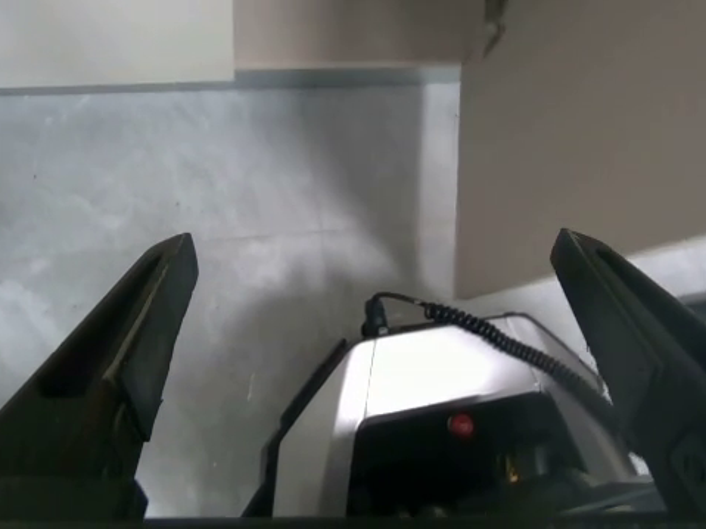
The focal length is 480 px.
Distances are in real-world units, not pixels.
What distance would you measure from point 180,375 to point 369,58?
56.9cm

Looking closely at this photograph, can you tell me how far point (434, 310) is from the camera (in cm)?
60.2

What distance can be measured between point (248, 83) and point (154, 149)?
0.625 feet

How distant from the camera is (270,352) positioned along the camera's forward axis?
0.783 metres

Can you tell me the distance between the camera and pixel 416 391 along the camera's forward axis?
56.5cm

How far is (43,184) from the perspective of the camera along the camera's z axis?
0.741 m

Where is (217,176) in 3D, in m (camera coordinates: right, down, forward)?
(-0.226, -0.149, 0.807)

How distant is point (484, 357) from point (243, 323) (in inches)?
15.21

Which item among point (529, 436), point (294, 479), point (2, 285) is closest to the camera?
point (294, 479)

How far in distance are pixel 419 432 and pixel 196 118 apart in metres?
0.610

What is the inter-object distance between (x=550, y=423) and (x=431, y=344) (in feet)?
0.602

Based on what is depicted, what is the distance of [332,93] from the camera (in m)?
0.871

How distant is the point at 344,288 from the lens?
2.720 feet

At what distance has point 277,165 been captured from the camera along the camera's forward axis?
0.832 meters

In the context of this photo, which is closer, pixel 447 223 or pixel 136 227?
pixel 136 227

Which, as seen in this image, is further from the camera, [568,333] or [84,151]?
[568,333]

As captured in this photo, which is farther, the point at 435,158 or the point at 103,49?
the point at 435,158

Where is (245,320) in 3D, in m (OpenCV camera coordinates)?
(-0.173, 0.091, 0.782)

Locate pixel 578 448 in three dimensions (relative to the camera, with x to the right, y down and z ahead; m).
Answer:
(0.272, 0.221, 0.575)

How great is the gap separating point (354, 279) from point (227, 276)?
0.214 meters

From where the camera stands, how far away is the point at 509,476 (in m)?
0.562

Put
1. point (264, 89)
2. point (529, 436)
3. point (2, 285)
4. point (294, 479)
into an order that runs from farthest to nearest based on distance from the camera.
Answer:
point (264, 89) > point (2, 285) > point (529, 436) > point (294, 479)

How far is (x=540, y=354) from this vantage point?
0.620 meters
